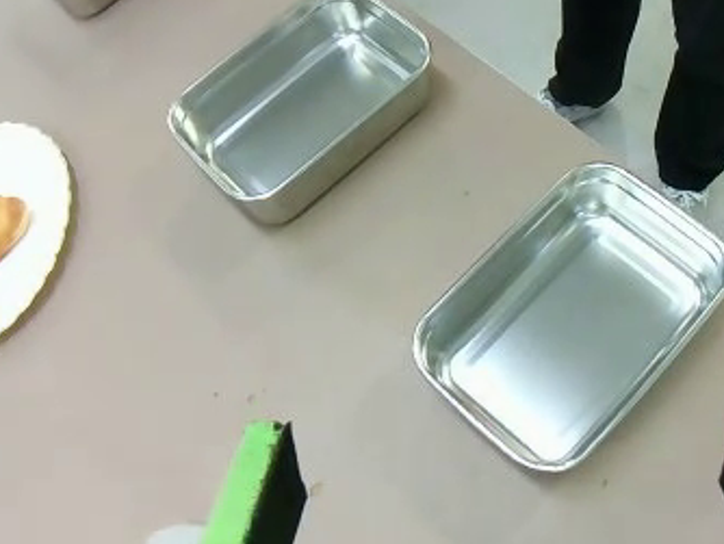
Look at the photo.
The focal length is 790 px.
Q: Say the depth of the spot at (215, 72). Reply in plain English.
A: 58.6 centimetres, roughly.
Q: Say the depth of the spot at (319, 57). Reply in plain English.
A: 63.0 centimetres, roughly.
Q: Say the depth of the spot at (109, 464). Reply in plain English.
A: 52.7 centimetres, roughly.
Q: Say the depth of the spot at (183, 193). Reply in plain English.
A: 60.9 centimetres, roughly.
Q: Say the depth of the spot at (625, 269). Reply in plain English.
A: 50.9 centimetres, roughly.
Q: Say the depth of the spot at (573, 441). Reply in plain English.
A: 47.3 centimetres, roughly.
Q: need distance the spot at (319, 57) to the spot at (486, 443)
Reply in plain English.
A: Approximately 34.0 centimetres.
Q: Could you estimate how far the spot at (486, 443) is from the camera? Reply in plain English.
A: I'd say 48.4 centimetres.
